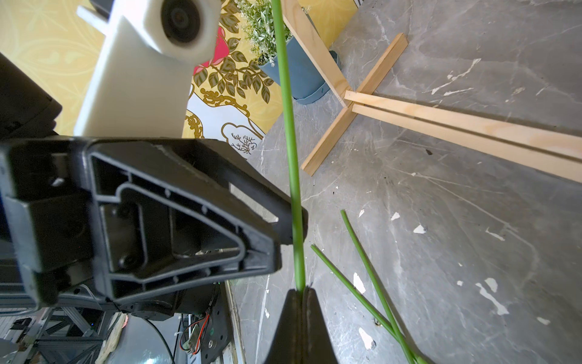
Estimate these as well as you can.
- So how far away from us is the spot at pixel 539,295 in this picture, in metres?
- 0.150 m
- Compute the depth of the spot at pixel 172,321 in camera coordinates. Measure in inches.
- 17.7 in
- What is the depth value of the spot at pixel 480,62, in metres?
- 0.257 m
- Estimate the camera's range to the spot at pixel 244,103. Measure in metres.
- 0.568 m
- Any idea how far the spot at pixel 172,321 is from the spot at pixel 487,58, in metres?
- 0.694 m
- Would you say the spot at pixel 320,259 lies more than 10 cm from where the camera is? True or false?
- true
